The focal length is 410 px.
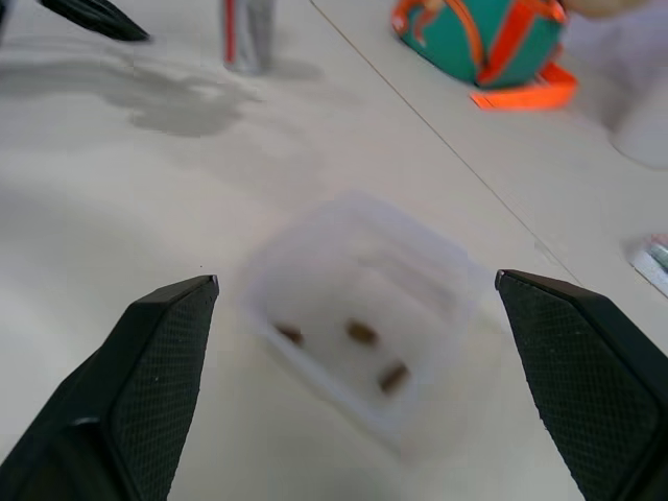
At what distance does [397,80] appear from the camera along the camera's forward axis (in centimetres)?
48.6

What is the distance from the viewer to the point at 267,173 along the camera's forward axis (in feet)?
1.07

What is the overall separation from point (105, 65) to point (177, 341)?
0.42 metres

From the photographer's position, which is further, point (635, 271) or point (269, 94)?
point (269, 94)

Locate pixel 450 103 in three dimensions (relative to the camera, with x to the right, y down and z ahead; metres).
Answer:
(0.141, -0.164, 0.466)

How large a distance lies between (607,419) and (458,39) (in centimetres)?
52.1

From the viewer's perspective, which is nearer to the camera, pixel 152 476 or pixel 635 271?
pixel 152 476

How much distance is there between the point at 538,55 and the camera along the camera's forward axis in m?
0.46

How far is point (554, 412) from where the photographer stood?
0.252 feet

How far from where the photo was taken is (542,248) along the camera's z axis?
1.030ft

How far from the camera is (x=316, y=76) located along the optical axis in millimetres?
457

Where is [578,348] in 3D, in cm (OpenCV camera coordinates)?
(4.4, 1.8, 7.1)

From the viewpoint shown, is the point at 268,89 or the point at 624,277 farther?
the point at 268,89

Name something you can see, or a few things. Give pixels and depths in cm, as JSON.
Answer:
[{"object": "jar", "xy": [247, 31], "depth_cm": 40.1}]

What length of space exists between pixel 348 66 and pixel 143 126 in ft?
0.85

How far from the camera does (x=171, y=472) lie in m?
0.07

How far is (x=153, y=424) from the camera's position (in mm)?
65
